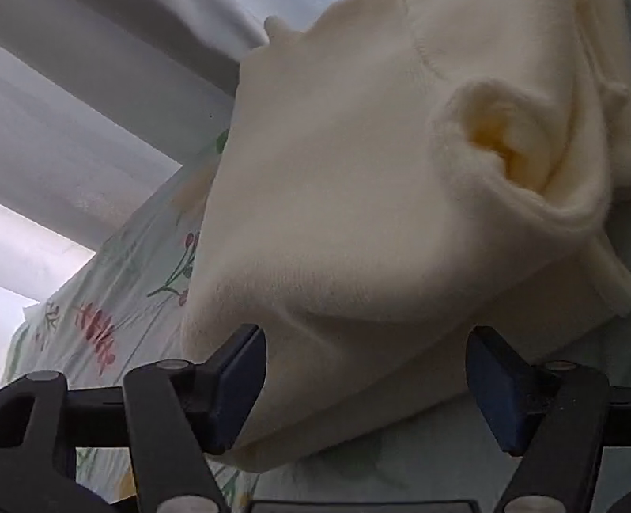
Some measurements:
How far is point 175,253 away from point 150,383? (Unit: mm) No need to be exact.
353 mm
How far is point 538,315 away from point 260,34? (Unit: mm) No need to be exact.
360 mm
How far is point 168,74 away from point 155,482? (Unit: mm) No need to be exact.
443 mm
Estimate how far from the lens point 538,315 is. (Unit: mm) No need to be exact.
144 mm
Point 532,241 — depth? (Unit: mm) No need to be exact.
118 mm
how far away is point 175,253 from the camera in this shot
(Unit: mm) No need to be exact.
435 mm
